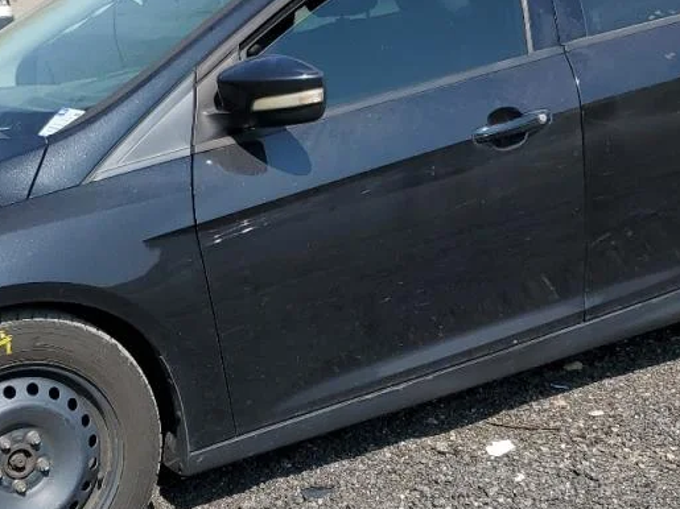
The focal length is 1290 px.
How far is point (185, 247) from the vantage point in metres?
3.31

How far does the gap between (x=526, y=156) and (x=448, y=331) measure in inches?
22.1

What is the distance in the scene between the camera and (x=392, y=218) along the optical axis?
11.8 ft

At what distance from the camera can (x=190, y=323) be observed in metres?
3.34

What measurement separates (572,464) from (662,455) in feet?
0.91

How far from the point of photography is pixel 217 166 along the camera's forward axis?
339cm

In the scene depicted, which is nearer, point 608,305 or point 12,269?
point 12,269

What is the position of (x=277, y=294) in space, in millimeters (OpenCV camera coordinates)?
(-168, 108, 3460)

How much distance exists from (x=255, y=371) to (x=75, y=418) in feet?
1.67

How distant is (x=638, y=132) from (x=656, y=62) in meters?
0.24

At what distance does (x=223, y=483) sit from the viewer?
395cm

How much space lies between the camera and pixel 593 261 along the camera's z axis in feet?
13.2

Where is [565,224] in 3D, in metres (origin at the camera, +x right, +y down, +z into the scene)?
(0.68, -0.09, 3.91)

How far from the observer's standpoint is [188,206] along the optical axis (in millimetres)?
3326

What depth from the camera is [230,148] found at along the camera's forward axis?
3.42m

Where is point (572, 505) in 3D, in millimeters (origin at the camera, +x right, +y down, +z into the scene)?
(653, 709, 3654)

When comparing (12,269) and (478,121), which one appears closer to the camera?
(12,269)

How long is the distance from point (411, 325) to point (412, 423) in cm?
70

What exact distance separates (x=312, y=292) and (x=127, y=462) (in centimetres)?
67

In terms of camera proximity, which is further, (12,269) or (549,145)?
(549,145)

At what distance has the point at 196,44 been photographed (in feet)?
11.5
